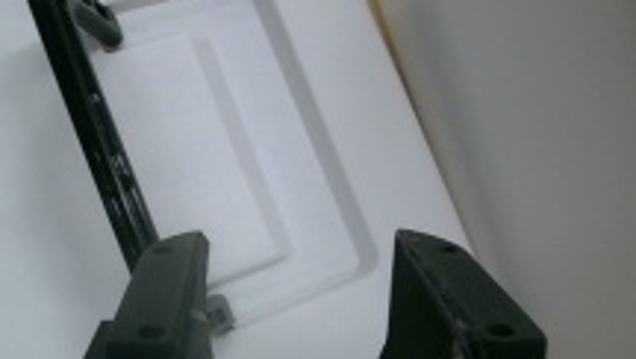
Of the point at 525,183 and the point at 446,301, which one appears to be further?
the point at 525,183

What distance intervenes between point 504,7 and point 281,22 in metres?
0.072

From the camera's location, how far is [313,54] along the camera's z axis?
223 mm

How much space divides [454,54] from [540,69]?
37mm

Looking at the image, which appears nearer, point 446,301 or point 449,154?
point 446,301

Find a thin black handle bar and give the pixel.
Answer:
(83, 125)

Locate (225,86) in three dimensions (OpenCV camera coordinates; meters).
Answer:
(-0.031, -0.030, 0.213)

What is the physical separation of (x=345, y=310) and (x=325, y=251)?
2.0cm

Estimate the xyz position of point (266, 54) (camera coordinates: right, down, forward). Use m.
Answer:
(-0.018, -0.042, 0.220)

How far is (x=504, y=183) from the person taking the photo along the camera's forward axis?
21.2 cm

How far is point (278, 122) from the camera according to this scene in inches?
8.43

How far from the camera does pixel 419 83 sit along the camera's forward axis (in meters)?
0.238

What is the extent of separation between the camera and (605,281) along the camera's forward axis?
0.606ft

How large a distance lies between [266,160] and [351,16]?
0.063 meters

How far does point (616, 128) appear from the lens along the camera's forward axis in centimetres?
16.8

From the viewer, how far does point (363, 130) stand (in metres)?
0.219

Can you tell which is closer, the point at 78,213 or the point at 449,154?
the point at 78,213

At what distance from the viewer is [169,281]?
0.087m
